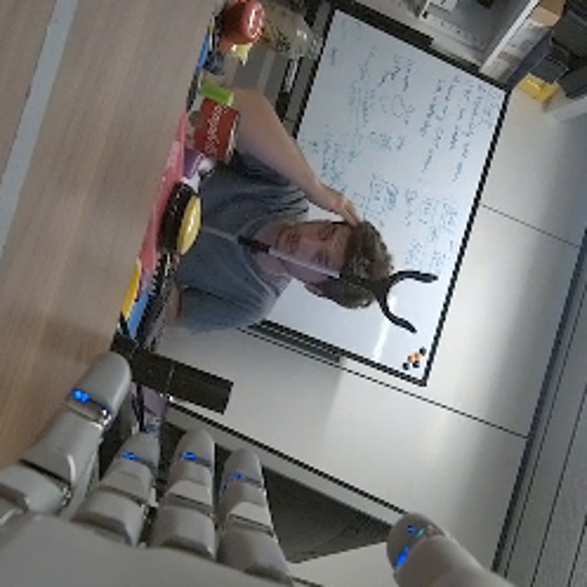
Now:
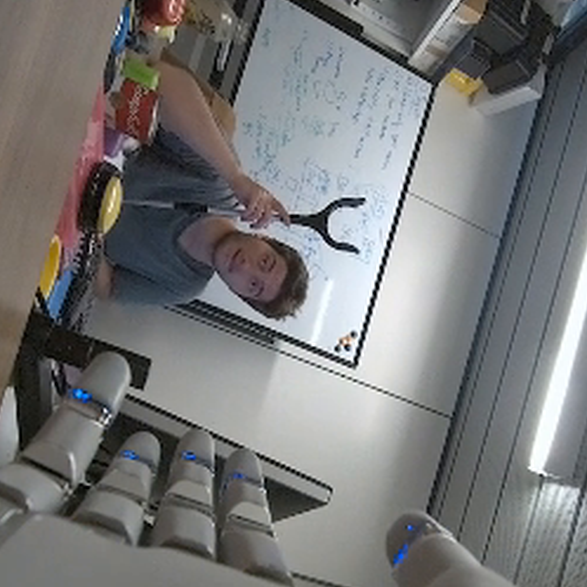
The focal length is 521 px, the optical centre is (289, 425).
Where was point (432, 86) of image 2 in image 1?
[505, 93]
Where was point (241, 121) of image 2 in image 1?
[308, 140]
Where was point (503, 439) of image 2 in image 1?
out of view
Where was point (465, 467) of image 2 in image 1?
[544, 491]
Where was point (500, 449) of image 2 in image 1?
[584, 472]
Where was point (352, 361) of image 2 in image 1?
[421, 379]
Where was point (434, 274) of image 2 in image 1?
[508, 287]
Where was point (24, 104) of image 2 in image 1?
[117, 118]
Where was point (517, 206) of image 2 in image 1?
out of view
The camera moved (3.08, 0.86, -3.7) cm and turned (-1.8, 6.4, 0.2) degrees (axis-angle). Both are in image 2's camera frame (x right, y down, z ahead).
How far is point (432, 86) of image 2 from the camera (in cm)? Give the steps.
In image 1: (505, 93)
Lens distortion: small, but non-square pixels can throw off triangulation
Estimated depth ≈ 221.3 cm
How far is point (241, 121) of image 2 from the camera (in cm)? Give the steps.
In image 1: (308, 140)
Lens distortion: small, but non-square pixels can throw off triangulation
Estimated depth ≈ 201.5 cm
